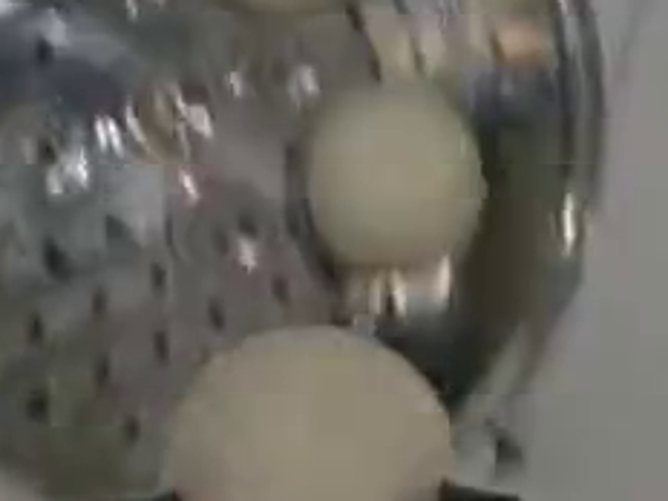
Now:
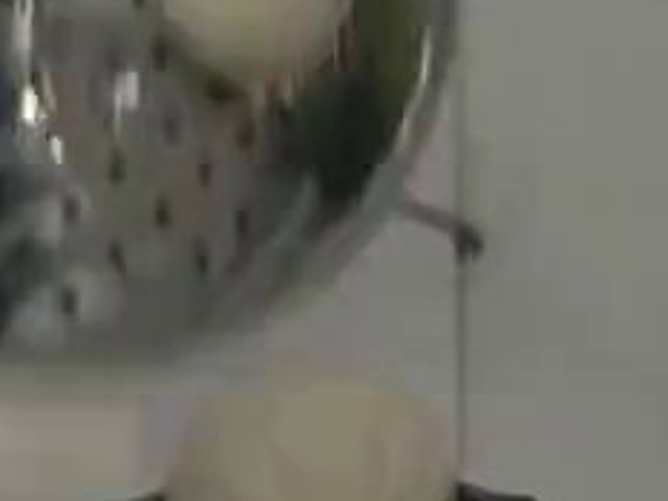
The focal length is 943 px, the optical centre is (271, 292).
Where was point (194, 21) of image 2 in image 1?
[333, 205]
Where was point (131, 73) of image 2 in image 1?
[259, 230]
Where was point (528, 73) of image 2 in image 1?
[618, 300]
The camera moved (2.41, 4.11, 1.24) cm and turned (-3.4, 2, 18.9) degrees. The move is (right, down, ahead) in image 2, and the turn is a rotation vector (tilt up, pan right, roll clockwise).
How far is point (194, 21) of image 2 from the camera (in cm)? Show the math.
Same point in image 1: (333, 205)
Lens distortion: small
With the camera's turn undone = (333, 205) rotated by (3.4, -2, -18.9) degrees = (260, 139)
Parallax in y = 139 − 21 = 118 px
Pixels from centre = 139 − 292 = -153 px
Depth = (focal length × move down − pixels from centre × move ahead) / parallax = (943 × 4.11 − (-153) × 1.24) / 118 = (3875.73 − (-189.72)) / 118 = 4065.45 / 118 = 34.5 cm
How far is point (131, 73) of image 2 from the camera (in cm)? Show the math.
Same point in image 1: (259, 230)
Lens distortion: small
With the camera's turn undone = (259, 230) rotated by (3.4, -2, -18.9) degrees = (198, 187)
Parallax in y = 187 − 73 = 114 px
Pixels from centre = 187 − 292 = -105 px
Depth = (focal length × move down − pixels from centre × move ahead) / parallax = (943 × 4.11 − (-105) × 1.24) / 114 = (3875.73 − (-130.2)) / 114 = 4005.93 / 114 = 35.1 cm
